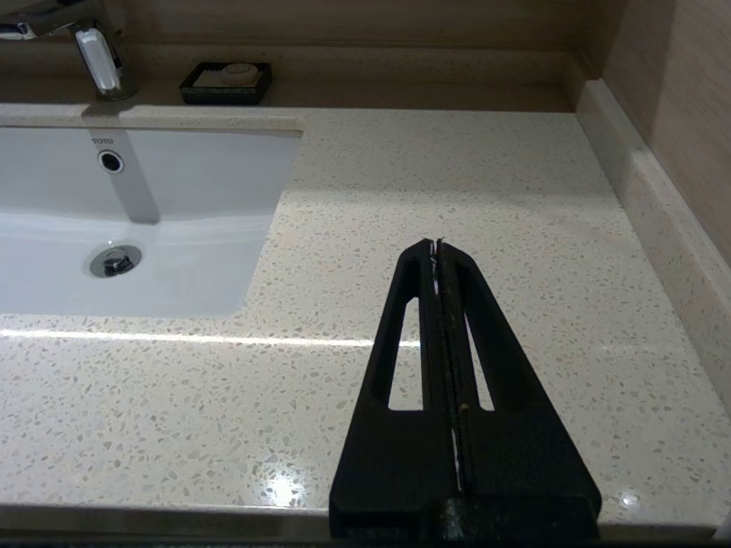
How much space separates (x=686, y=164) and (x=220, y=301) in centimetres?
43.4

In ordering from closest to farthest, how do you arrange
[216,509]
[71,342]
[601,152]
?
1. [216,509]
2. [71,342]
3. [601,152]

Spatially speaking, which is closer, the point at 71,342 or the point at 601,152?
the point at 71,342

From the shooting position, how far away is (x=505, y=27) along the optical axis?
0.548 metres

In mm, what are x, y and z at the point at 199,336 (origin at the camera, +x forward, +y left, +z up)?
(321, 105, -40)

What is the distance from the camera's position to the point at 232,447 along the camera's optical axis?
26.3 centimetres

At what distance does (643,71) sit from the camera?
1.229ft

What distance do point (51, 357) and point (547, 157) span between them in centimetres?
41.3

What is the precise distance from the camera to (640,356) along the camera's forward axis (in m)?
0.285

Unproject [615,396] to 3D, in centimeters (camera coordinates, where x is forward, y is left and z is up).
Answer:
(26.7, -14.2, -7.0)

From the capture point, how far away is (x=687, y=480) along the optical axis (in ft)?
0.758

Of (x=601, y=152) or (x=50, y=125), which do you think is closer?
(x=601, y=152)

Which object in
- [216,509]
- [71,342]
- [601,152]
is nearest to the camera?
[216,509]

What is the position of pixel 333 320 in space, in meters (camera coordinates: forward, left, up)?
(0.327, 0.021, -0.030)

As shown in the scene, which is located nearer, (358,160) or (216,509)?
(216,509)

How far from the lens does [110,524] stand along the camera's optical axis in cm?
25.8

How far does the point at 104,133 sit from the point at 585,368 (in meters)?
0.564

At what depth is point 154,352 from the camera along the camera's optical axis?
0.312m

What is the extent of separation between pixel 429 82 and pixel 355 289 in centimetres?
34.1

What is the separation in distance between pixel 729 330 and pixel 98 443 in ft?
1.144

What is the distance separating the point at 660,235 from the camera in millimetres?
326

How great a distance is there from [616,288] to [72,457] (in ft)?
1.119

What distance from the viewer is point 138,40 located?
0.617m
